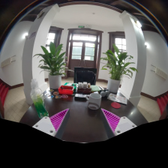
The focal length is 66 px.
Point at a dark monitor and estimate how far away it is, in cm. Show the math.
Pixel: (84, 76)
Endpoints: (74, 74), (95, 76)
Apparent size = √((95 − 74)² + (76 − 74)²) = 21 px
Actual size ≈ 37.0 cm
Distance from the camera = focal length × actual size / apparent size = 66 × 37.0 / 21 = 116.3 cm
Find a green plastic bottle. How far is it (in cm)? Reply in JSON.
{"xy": [39, 103], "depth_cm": 22.4}
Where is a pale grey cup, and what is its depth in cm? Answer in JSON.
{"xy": [94, 101], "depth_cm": 40.7}
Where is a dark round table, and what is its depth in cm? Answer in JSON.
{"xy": [79, 124], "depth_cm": 30.1}
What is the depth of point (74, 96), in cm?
57.7
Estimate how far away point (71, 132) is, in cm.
24.4
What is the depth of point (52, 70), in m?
0.628
